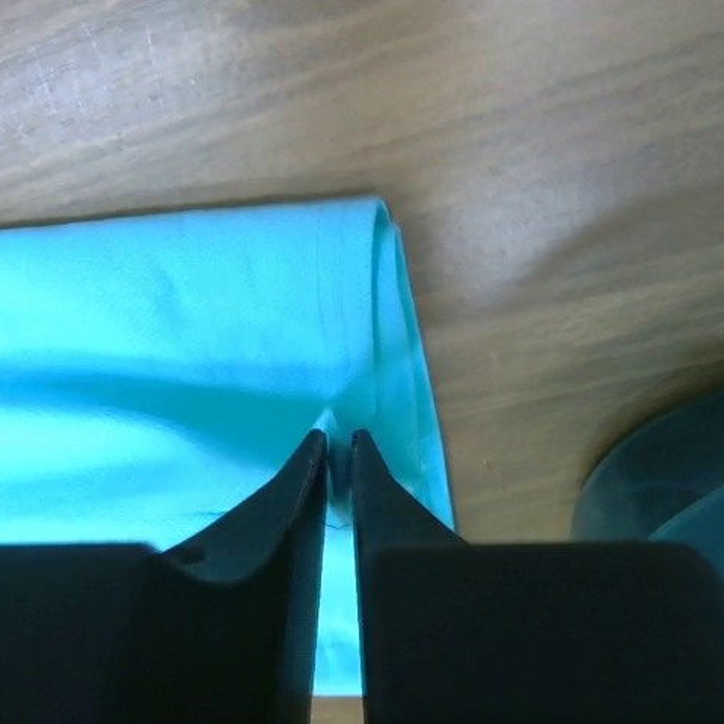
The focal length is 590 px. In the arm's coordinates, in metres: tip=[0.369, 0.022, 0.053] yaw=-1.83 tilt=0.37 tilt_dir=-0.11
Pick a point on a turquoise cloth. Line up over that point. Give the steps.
Turquoise cloth: at (91, 380)
Spot straight below the gripper: (344, 397)
Error right in the image ≈ -0.076 m
Error up in the image ≈ 0.001 m
Image right, in the arm's axes = (cos(yaw), sin(yaw)) = (cos(-1.83), sin(-1.83)) = (-0.256, -0.967)
Image up, in the arm's axes = (-sin(yaw), cos(yaw)) = (0.967, -0.256)
Move = error right × image right + error up × image up = -0.076 × (-0.256, -0.967) + 0.001 × (0.967, -0.256) = (0.020, 0.073) m
New position = tip + move = (0.369, 0.022) + (0.020, 0.073) = (0.389, 0.095) m
Length of the move = √(0.020² + 0.073²) = 0.076 m
Lined up already (within 0.02 m)? 0.076 ≥ 0.02, so no
